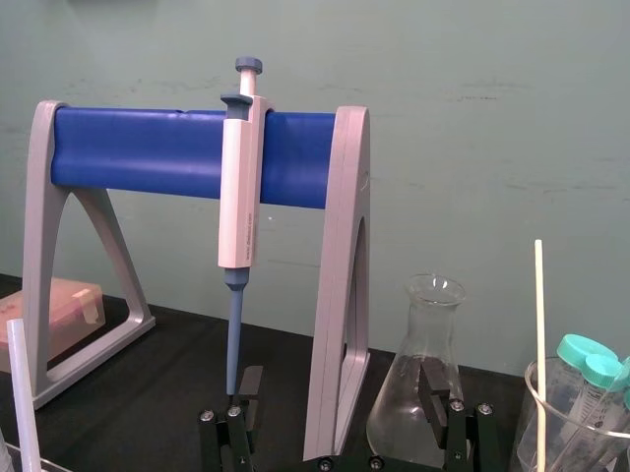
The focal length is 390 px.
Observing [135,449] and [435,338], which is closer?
[435,338]

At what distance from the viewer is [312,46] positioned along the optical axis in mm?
614

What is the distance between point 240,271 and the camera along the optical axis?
274 mm

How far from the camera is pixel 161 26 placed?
691 mm

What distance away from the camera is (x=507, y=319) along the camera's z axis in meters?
0.640

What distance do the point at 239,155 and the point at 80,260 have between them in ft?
3.035

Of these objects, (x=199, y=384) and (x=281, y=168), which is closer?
(x=281, y=168)

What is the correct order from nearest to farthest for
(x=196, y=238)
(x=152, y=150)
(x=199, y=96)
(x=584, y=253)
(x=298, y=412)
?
(x=152, y=150) → (x=298, y=412) → (x=584, y=253) → (x=199, y=96) → (x=196, y=238)

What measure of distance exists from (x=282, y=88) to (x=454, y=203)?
34.3cm

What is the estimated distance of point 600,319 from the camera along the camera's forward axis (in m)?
0.593

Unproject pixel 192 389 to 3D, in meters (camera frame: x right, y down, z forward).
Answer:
(-0.129, 0.150, 0.392)

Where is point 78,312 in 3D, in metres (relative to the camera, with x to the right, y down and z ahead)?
(-0.287, 0.084, 0.459)

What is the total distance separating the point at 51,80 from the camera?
817 millimetres

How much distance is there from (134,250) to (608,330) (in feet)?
3.058

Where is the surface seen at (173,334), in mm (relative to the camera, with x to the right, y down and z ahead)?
(-181, 115, 481)

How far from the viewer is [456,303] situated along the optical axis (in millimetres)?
265

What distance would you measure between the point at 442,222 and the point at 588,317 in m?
0.267

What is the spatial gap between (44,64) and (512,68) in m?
0.900

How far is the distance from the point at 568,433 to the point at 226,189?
0.269m

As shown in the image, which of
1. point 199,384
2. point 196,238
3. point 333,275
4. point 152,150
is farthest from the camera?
point 196,238

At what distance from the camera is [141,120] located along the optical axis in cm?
31.5

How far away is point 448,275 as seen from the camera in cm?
64.9

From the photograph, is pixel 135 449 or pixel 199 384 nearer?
pixel 135 449
